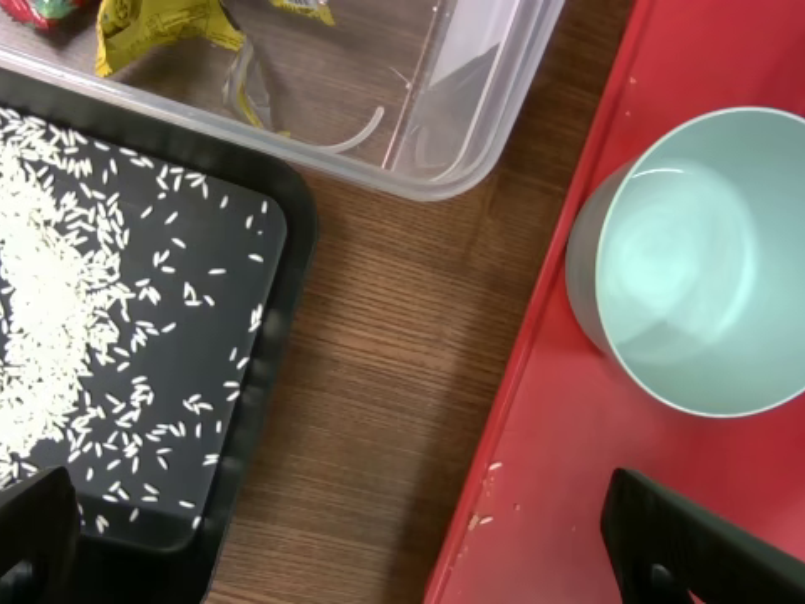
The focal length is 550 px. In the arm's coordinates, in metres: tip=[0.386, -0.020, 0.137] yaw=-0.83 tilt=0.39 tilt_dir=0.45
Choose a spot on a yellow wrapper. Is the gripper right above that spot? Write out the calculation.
Yellow wrapper: at (133, 34)
Going straight down, the gripper lands at: (304, 352)
Offset right in the picture ≈ -0.060 m
Offset up in the picture ≈ 0.114 m
Picture right, in the arm's axes = (cos(yaw), sin(yaw)) = (cos(-0.83), sin(-0.83)) = (0.675, -0.738)
Picture up, in the arm's axes = (-sin(yaw), cos(yaw)) = (0.738, 0.675)
Move = offset right × picture right + offset up × picture up = -0.060 × (0.675, -0.738) + 0.114 × (0.738, 0.675) = (0.044, 0.121) m
Goal = tip + move = (0.386, -0.020) + (0.044, 0.121) = (0.430, 0.101) m
Length of the move = √(0.044² + 0.121²) = 0.129 m
Lined up (within 0.02 m)? 0.129 ≥ 0.02, so no
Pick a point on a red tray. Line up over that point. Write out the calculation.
Red tray: at (777, 468)
Going straight down, the gripper lands at: (304, 352)
Offset right in the picture ≈ 0.240 m
Offset up in the picture ≈ -0.062 m
Picture right, in the arm's axes = (cos(yaw), sin(yaw)) = (cos(-0.83), sin(-0.83)) = (0.675, -0.738)
Picture up, in the arm's axes = (-sin(yaw), cos(yaw)) = (0.738, 0.675)
Move = offset right × picture right + offset up × picture up = 0.240 × (0.675, -0.738) + (-0.062) × (0.738, 0.675) = (0.116, -0.219) m
Goal = tip + move = (0.386, -0.020) + (0.116, -0.219) = (0.502, -0.239) m
Length of the move = √(0.116² + (-0.219)²) = 0.248 m
Lined up before the move (within 0.02 m)? 0.248 ≥ 0.02, so no
